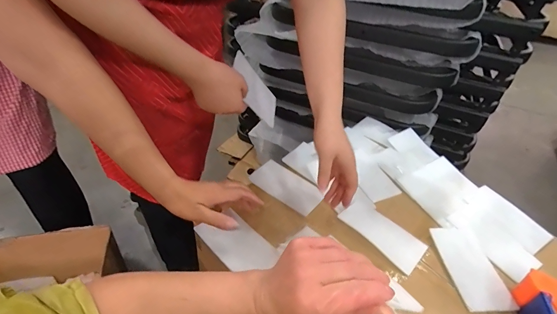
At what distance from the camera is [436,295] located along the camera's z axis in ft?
1.563

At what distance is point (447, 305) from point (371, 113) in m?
0.597

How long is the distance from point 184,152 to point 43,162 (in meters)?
0.370

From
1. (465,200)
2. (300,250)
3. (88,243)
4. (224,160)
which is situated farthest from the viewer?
(224,160)

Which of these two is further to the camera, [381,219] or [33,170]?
[33,170]

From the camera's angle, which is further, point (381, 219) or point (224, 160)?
point (224, 160)

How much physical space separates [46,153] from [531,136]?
8.505 feet

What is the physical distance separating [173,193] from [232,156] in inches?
38.72

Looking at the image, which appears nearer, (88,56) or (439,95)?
(88,56)

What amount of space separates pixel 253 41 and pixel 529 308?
0.926 m

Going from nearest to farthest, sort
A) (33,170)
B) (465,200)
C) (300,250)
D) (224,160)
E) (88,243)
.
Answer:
(300,250) → (465,200) → (33,170) → (88,243) → (224,160)

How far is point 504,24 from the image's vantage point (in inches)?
30.03

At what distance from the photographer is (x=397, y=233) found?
1.825 feet

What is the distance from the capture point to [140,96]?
0.579 metres

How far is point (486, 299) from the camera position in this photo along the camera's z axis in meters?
0.472

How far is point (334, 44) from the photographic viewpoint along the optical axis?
494 mm

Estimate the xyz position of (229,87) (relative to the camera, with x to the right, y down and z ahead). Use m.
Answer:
(-0.076, -0.107, 0.478)

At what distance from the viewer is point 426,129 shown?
3.005 feet

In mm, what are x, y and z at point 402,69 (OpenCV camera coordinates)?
(339, -238, 843)

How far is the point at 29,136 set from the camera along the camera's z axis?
721 mm

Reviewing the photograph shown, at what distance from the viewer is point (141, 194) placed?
757 mm

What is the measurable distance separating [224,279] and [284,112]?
2.644 ft

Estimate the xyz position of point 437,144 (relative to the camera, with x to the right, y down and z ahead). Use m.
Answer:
(0.541, -0.043, 1.052)
